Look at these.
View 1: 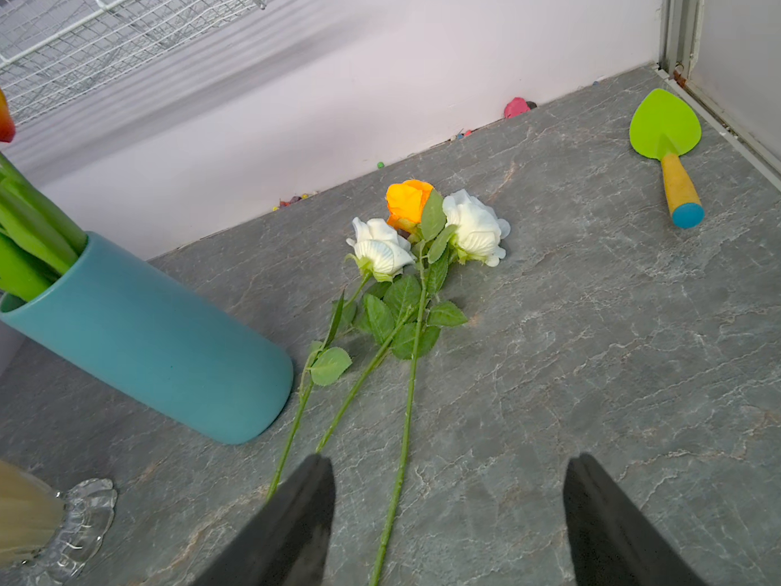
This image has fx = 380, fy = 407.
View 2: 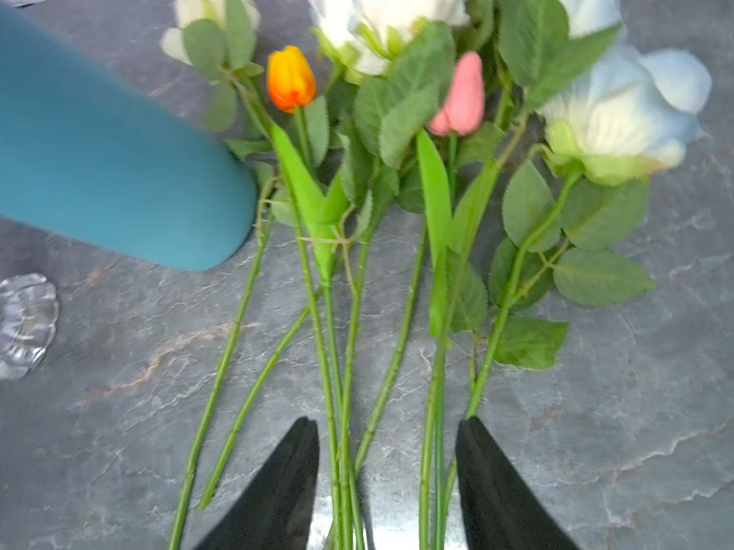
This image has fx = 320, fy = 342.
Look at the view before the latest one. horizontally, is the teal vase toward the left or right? Left.
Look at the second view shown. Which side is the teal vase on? Left.
